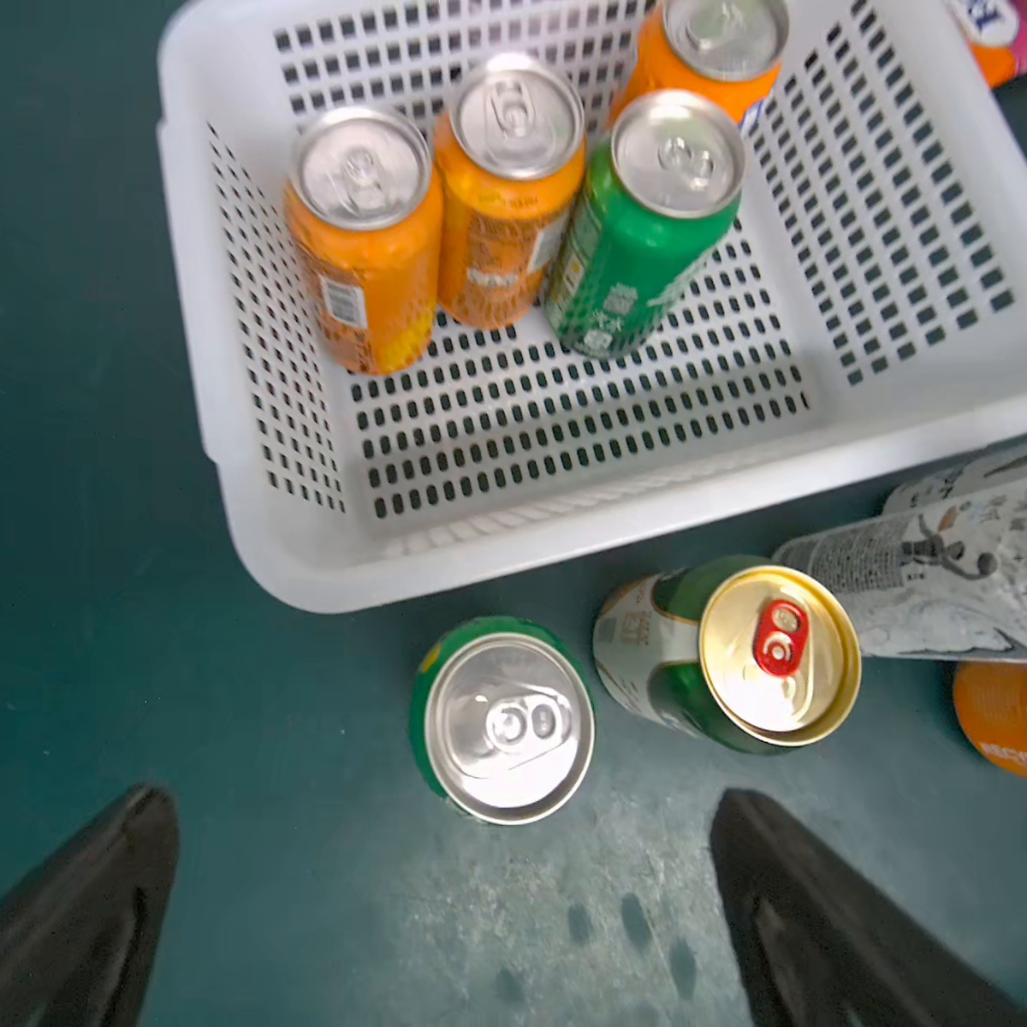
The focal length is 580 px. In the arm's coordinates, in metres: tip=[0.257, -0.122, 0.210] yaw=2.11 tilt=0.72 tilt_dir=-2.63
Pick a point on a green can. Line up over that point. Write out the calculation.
Green can: at (509, 724)
Spot straight below the gripper: (439, 740)
Error right in the image ≈ 0.022 m
Error up in the image ≈ 0.004 m
Image right, in the arm's axes = (cos(yaw), sin(yaw)) = (cos(2.11), sin(2.11)) = (-0.513, 0.858)
Image up, in the arm's axes = (-sin(yaw), cos(yaw)) = (-0.858, -0.513)
Move = error right × image right + error up × image up = 0.022 × (-0.513, 0.858) + 0.004 × (-0.858, -0.513) = (-0.015, 0.017) m
Target = tip + move = (0.257, -0.122) + (-0.015, 0.017) = (0.242, -0.105) m
Length of the move = √((-0.015)² + 0.017²) = 0.023 m
Lined up already (within 0.02 m)? 0.023 ≥ 0.02, so no
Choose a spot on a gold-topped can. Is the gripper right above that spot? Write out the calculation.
Gold-topped can: at (780, 655)
Spot straight below the gripper: (439, 740)
Error right in the image ≈ 0.112 m
Error up in the image ≈ 0.024 m
Image right, in the arm's axes = (cos(yaw), sin(yaw)) = (cos(2.11), sin(2.11)) = (-0.513, 0.858)
Image up, in the arm's axes = (-sin(yaw), cos(yaw)) = (-0.858, -0.513)
Move = error right × image right + error up × image up = 0.112 × (-0.513, 0.858) + 0.024 × (-0.858, -0.513) = (-0.078, 0.084) m
Target = tip + move = (0.257, -0.122) + (-0.078, 0.084) = (0.179, -0.038) m
Length of the move = √((-0.078)² + 0.084²) = 0.115 m
Lined up (within 0.02 m)? 0.115 ≥ 0.02, so no
